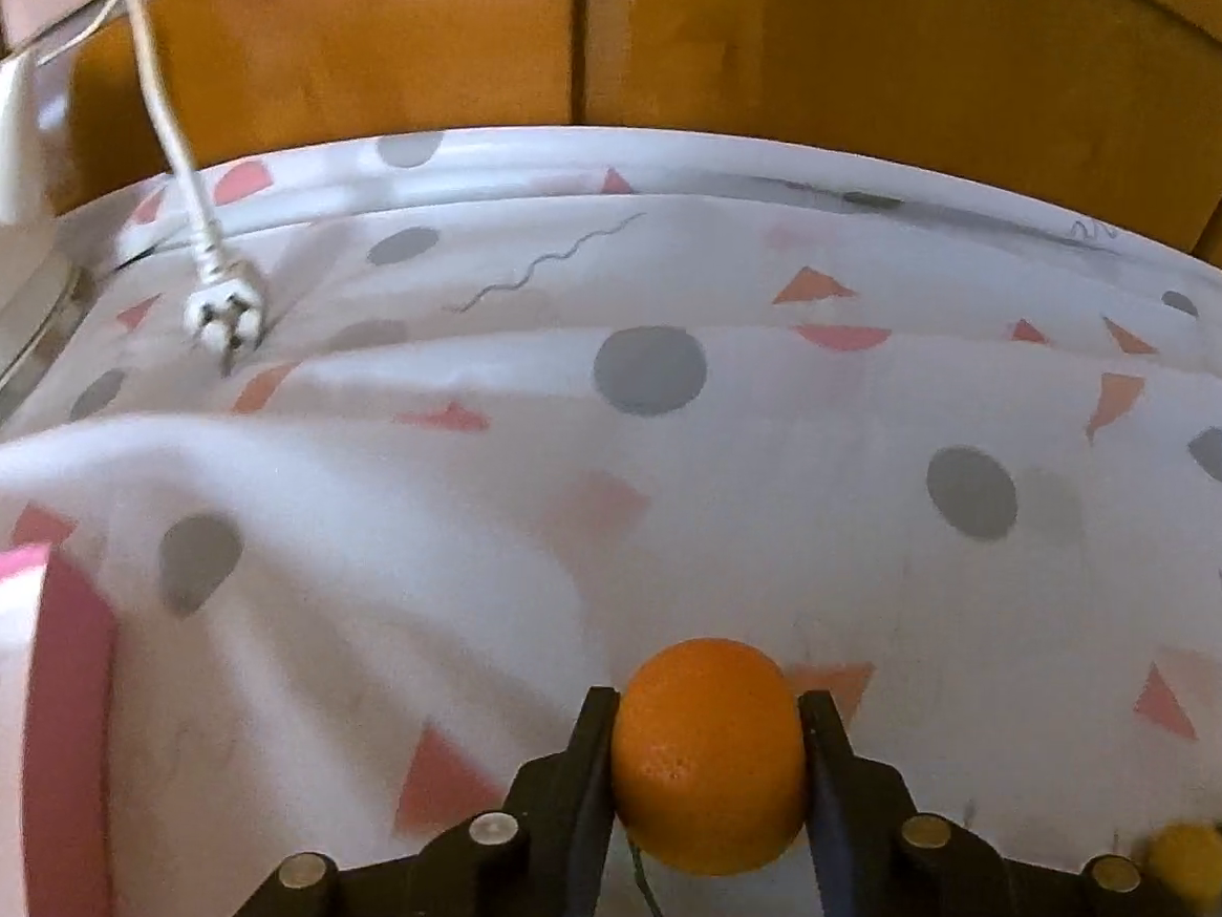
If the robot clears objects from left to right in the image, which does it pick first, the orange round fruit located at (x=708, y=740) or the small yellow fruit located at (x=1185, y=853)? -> the orange round fruit
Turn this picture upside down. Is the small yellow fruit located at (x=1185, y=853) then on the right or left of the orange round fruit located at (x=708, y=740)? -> left
